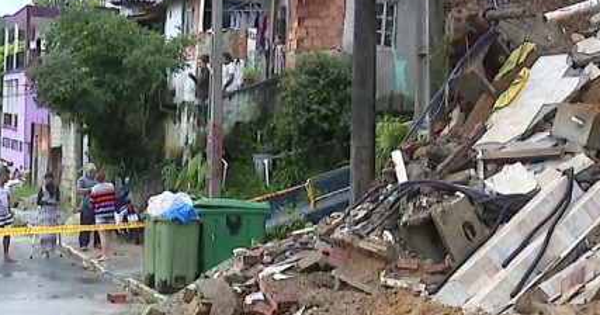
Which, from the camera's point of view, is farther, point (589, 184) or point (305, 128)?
point (305, 128)

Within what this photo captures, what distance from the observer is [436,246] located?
1047 centimetres

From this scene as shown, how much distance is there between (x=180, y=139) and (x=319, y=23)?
7464mm

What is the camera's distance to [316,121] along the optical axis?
23.4 metres

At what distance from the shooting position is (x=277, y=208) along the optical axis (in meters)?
21.9

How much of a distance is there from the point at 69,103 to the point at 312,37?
24.4 ft

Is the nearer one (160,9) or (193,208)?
(193,208)

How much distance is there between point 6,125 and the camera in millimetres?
65639

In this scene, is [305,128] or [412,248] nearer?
[412,248]

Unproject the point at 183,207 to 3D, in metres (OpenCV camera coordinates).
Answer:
(-1.52, 0.65, 13.82)

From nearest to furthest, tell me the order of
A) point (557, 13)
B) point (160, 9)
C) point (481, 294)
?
point (481, 294) < point (557, 13) < point (160, 9)

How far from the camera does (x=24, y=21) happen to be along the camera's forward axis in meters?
56.3

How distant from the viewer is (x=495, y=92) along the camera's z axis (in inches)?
516

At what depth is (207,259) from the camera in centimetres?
1405

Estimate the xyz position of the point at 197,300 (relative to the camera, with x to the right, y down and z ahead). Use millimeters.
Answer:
(-1066, 1482, 11035)

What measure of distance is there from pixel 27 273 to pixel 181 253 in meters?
4.35

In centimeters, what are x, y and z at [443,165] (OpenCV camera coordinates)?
(163, 9, 1203)

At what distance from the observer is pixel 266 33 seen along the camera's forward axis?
2792 centimetres

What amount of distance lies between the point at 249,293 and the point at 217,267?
206cm

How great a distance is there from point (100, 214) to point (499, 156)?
33.6 feet

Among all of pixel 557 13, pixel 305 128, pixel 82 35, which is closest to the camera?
pixel 557 13

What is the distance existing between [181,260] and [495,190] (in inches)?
195

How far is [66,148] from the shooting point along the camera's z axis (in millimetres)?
44981
